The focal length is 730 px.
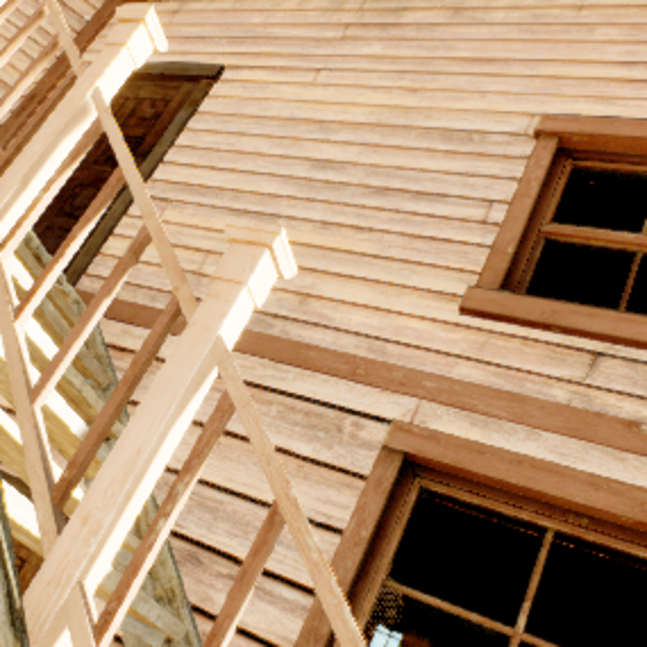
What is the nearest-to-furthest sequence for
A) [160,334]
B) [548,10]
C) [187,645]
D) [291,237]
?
[160,334] → [187,645] → [291,237] → [548,10]

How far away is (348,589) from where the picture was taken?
2848 millimetres

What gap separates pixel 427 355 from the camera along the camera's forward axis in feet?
11.4

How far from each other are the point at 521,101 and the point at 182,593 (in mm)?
3266

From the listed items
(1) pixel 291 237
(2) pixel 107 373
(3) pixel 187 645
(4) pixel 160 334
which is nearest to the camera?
(4) pixel 160 334

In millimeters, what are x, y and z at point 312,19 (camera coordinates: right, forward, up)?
(-132, 5408, 2121)

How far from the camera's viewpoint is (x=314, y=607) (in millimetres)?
2809

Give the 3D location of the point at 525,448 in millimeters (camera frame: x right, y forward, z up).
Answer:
(805, 3112, -531)

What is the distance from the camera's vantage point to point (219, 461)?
3.33 m

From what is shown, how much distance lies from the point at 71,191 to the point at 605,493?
3.71m

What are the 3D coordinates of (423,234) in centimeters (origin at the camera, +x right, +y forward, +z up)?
(48, 395, 44)

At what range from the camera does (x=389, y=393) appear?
339 cm

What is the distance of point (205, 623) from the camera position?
9.40ft

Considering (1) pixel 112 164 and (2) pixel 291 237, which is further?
(1) pixel 112 164

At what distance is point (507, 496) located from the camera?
3.04m

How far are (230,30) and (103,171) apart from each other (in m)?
1.54

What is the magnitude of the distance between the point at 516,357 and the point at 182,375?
2065 millimetres

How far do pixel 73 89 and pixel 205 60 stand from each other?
120 inches

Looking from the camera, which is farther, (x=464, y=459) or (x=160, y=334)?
(x=464, y=459)

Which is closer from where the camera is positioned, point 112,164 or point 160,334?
point 160,334

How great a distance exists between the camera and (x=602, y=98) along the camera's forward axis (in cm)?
429

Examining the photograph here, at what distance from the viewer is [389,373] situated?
343cm

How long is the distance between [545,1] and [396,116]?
48.7 inches
